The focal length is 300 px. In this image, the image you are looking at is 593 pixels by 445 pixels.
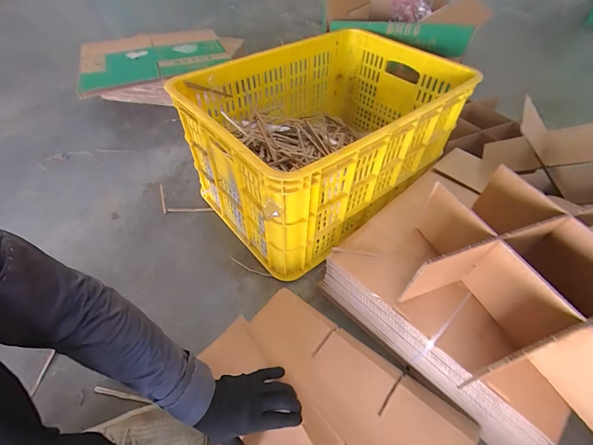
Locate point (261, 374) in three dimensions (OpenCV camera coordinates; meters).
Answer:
(-0.054, 0.237, 0.463)

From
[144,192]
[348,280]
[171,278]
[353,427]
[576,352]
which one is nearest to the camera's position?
[576,352]

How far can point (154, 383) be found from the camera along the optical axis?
1.235ft

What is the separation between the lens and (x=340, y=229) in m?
0.675

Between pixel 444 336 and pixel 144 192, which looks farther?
pixel 144 192

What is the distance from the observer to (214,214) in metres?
0.784

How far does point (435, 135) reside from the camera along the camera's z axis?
709 millimetres

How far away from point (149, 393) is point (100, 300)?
5.54 inches

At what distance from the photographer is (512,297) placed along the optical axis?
43.6 centimetres

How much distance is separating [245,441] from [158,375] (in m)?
0.183

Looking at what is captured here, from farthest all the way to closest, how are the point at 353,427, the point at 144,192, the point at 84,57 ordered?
1. the point at 84,57
2. the point at 144,192
3. the point at 353,427

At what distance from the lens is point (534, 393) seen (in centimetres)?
40.8

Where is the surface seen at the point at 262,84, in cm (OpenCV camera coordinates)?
(-8.7, -34.8, 74.9)

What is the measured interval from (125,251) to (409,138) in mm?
674

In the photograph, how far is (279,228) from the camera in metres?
0.526

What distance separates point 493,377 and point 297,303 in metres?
0.329

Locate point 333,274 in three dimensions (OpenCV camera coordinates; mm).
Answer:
(73, 101, 578)

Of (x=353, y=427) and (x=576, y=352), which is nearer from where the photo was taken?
(x=576, y=352)

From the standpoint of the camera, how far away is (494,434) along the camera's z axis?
450 millimetres

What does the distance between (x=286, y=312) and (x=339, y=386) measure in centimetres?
15.7

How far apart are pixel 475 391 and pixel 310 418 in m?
0.251

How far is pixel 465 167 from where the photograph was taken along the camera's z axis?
776 mm

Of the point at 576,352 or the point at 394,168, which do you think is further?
the point at 394,168
